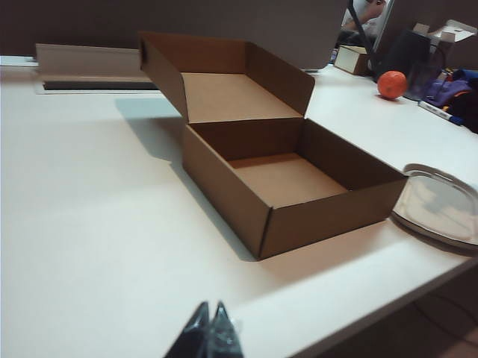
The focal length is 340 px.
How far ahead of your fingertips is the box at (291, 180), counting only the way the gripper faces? 34.6 cm
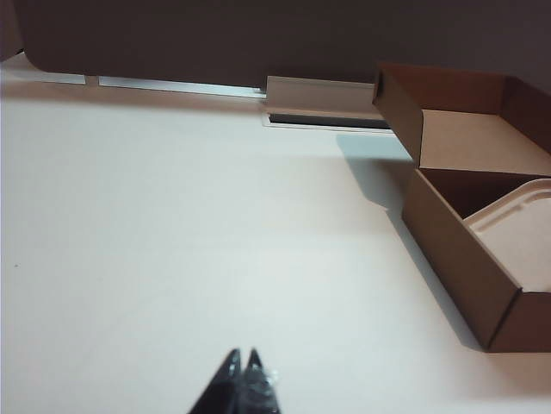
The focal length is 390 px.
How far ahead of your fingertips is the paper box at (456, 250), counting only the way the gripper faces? 21.3 cm
